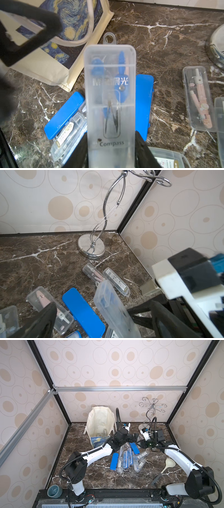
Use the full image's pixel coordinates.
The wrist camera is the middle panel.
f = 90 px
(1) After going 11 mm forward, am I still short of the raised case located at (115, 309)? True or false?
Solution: true
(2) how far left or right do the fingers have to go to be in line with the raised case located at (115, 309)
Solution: 0.7 in to the right
